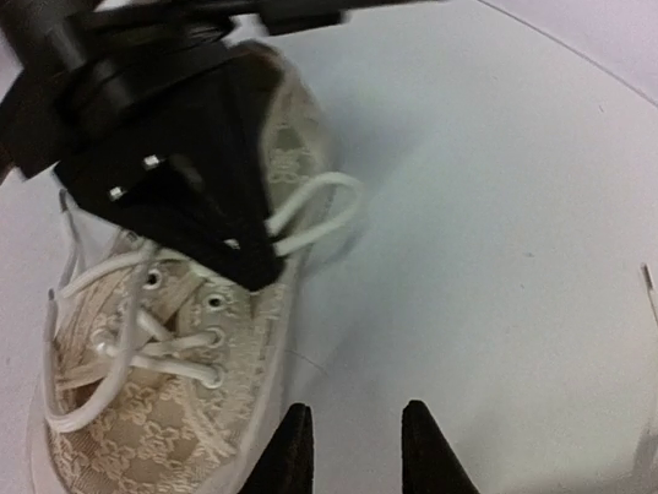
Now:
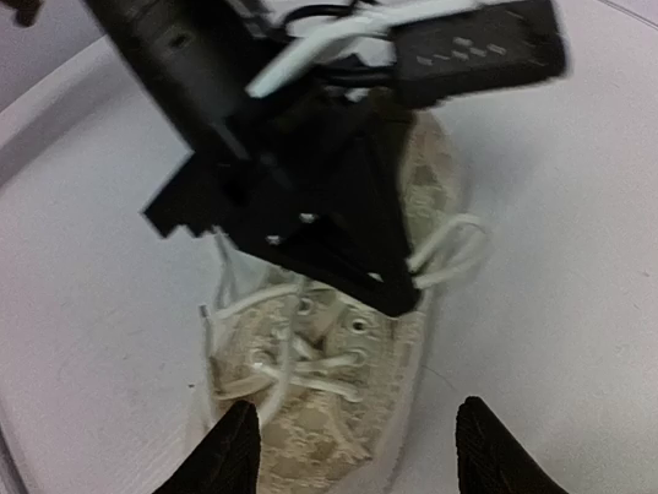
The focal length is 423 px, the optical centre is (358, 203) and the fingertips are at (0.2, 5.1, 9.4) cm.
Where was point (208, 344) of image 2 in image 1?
[52, 328]
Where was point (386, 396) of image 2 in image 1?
[249, 380]
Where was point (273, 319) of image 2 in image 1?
[119, 294]
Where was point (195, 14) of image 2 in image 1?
out of view
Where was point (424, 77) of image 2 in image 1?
out of view
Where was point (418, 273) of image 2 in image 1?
[279, 238]
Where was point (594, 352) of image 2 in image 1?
[481, 333]
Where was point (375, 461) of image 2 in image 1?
[241, 458]
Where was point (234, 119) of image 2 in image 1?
[72, 20]
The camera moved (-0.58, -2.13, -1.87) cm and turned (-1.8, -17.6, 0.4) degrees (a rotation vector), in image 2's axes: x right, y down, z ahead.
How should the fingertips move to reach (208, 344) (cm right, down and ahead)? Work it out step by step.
Same point in image 1: (52, 328)
Lens distortion: too large to triangulate
Depth: about 18.5 cm
Right of the camera: about -7.1 cm
Down from the camera: about 6.7 cm
From the fingertips = (right, down, depth) - fingertips = (-7.1, 6.7, 18.5) - (0.2, 5.1, 9.4) = (-7.3, 1.6, 9.1) cm
Would closing now pinch that exact spot? no
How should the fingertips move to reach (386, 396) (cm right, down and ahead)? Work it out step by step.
Same point in image 1: (249, 380)
Lens distortion: too large to triangulate
Depth: about 15.6 cm
Right of the camera: about 1.1 cm
Down from the camera: about 7.6 cm
From the fingertips = (right, down, depth) - fingertips = (1.1, 7.6, 15.6) - (0.2, 5.1, 9.4) = (0.9, 2.5, 6.2) cm
Would closing now pinch that exact spot? no
